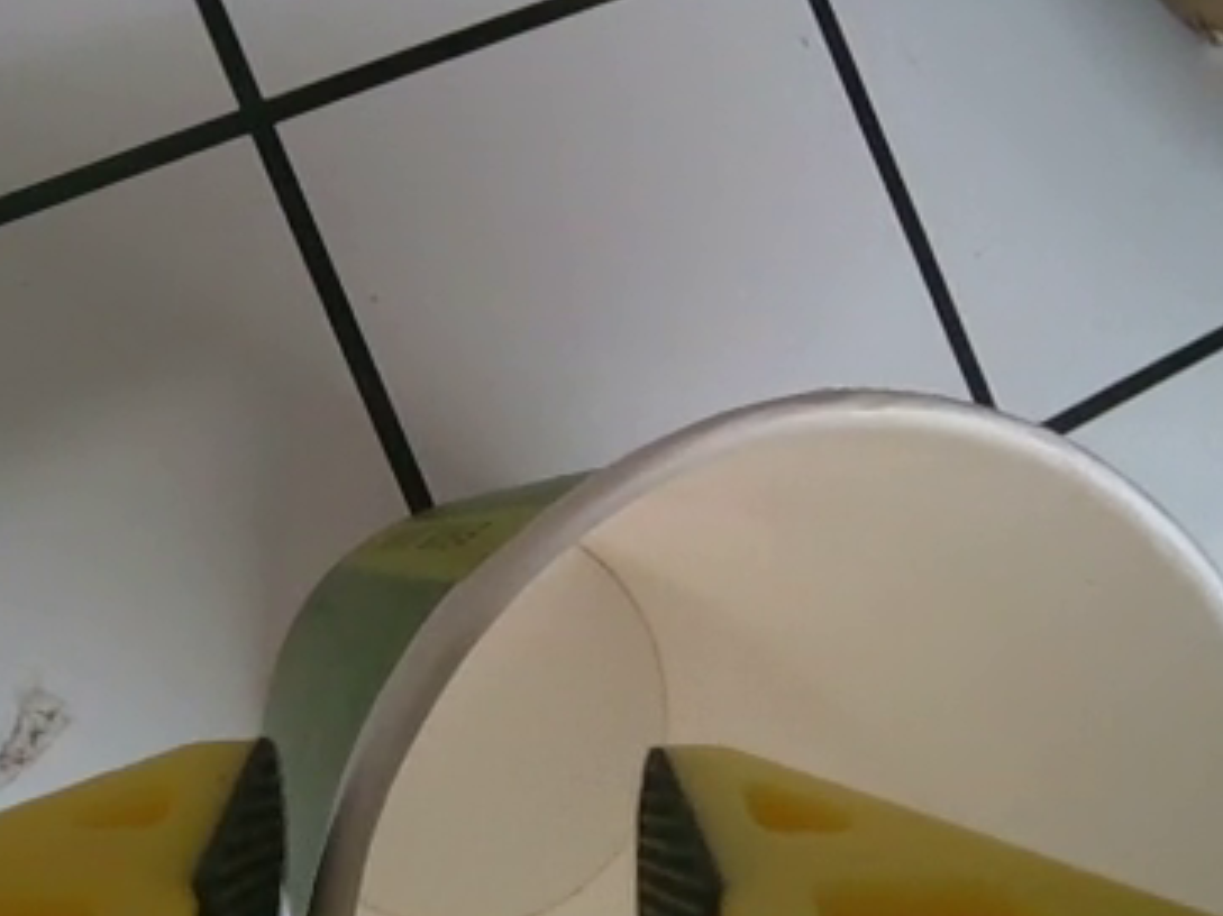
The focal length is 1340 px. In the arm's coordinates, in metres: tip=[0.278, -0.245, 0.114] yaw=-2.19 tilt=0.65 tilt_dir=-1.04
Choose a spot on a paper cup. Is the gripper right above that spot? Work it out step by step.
Paper cup: pixel (901, 597)
Spot straight below the gripper: (239, 639)
Offset right in the picture ≈ 0.056 m
Offset up in the picture ≈ 0.011 m
Picture right, in the arm's axes = (cos(yaw), sin(yaw)) = (cos(-2.19), sin(-2.19)) = (-0.580, -0.814)
Picture up, in the arm's axes = (-sin(yaw), cos(yaw)) = (0.814, -0.580)
Move = offset right · picture right + offset up · picture up = 0.056 · (-0.580, -0.814) + 0.011 · (0.814, -0.580) = (-0.024, -0.052) m
Goal = tip + move = (0.278, -0.245) + (-0.024, -0.052) = (0.254, -0.297) m
Distance to move = √((-0.024)² + (-0.052)²) = 0.057 m
Lined up (within 0.02 m)? 0.057 ≥ 0.02, so no
